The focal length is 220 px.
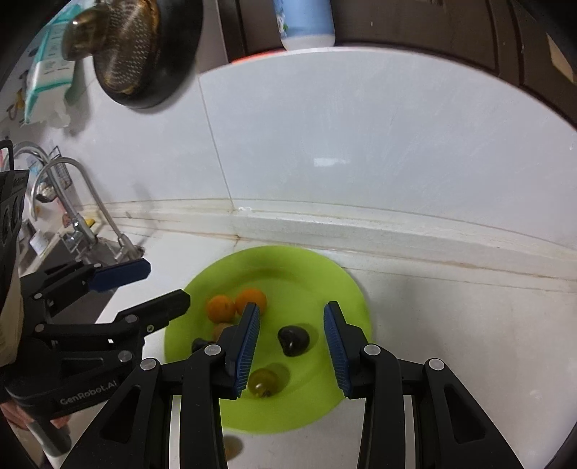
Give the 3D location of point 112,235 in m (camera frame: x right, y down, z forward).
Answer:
(-0.457, -0.033, 0.433)

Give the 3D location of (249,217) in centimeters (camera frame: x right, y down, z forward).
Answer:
(-6.0, -4.3, 30.7)

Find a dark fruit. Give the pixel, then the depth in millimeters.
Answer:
[294,340], 185 millimeters

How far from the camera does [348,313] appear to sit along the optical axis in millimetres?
209

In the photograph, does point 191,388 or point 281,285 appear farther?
point 281,285

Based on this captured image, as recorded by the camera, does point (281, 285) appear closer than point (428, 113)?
No

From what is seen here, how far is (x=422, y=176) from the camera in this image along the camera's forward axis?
8.02 inches

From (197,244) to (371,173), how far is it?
0.285 meters

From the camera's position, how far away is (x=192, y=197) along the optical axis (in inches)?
13.09

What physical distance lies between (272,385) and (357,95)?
0.271m

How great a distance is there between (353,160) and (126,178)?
1.398 ft

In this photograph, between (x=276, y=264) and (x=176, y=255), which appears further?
(x=176, y=255)

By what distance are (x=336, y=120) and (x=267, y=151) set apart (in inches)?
3.51

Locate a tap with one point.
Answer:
(63,194)

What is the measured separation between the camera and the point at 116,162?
0.323 m

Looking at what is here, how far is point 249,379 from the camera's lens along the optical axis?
0.540 feet

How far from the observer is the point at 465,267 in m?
0.240

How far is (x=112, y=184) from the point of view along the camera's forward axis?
37.6cm

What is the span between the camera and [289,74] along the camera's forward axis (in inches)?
6.72

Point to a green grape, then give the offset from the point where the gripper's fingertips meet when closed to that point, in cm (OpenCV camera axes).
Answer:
[263, 382], offset (-2.4, 7.4, 2.9)
